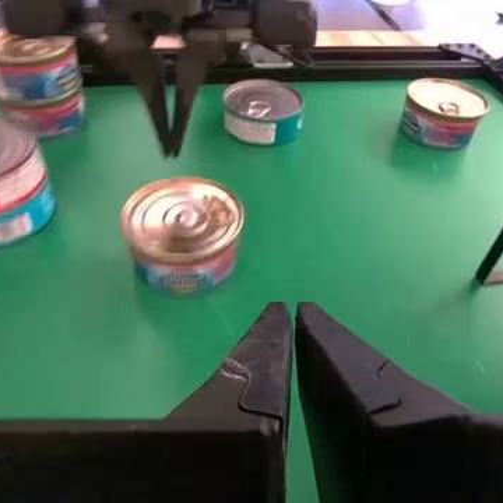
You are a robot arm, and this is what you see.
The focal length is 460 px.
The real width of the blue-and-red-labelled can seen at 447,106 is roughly 74 millimetres.
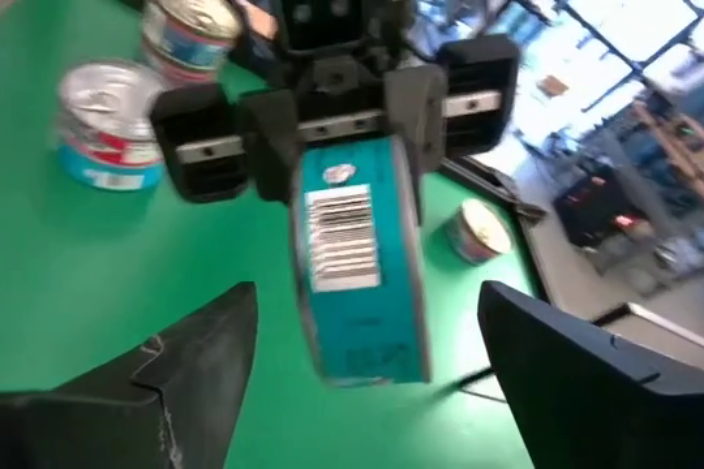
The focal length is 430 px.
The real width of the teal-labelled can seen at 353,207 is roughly 33 millimetres.
